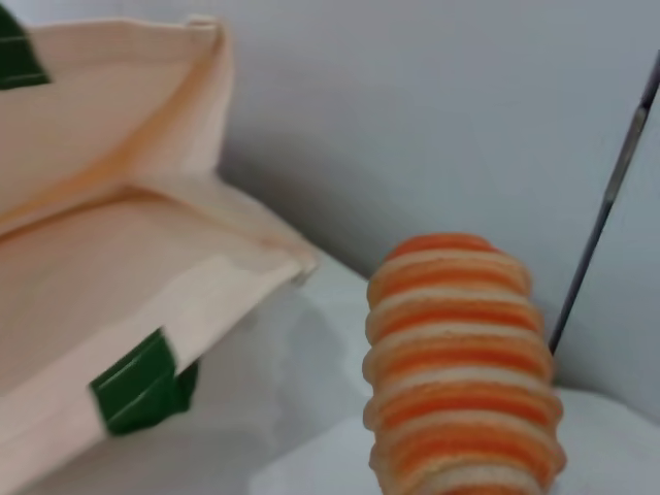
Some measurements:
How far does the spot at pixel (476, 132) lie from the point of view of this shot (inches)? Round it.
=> Close to 12 inches.
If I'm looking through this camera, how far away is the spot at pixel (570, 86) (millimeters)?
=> Looks like 266 millimeters.
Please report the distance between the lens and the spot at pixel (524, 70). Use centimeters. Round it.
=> About 28 centimeters.
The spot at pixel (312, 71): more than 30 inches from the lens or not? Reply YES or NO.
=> NO
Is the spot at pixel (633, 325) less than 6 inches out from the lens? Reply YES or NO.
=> NO
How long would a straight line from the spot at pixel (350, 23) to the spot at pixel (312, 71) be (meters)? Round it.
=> I get 0.05 meters.
